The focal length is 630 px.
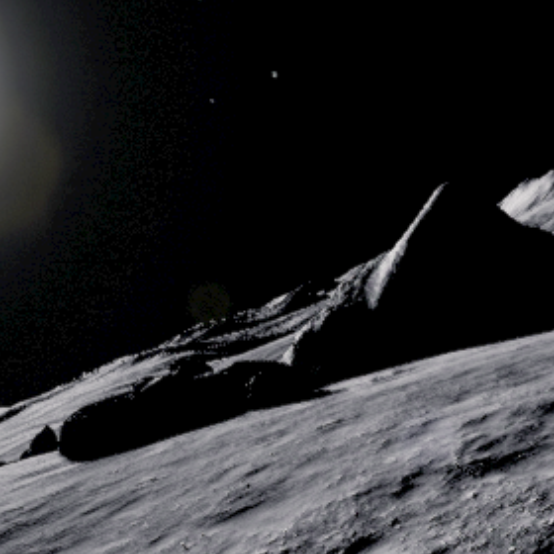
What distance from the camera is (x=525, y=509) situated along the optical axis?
595cm

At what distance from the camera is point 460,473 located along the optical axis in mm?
7542

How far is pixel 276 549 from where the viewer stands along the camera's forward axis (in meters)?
7.27

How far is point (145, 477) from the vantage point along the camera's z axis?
14143mm

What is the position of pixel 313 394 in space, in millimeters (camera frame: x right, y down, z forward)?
(1161, 3819, 19372)

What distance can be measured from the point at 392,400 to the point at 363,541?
6.62m

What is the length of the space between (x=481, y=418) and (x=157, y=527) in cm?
553

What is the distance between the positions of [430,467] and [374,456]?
57.0 inches

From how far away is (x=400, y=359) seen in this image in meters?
22.8

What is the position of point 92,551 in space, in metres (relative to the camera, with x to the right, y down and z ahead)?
(-3.07, 4.62, 10.12)

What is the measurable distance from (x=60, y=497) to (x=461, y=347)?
43.1ft

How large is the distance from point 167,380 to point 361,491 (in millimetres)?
20017

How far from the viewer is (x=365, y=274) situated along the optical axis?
28.0 meters

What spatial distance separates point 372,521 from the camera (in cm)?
706

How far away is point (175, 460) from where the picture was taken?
1493 centimetres

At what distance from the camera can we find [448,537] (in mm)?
5978

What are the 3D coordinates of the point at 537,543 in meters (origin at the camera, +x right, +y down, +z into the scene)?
(2.30, 2.37, 5.22)
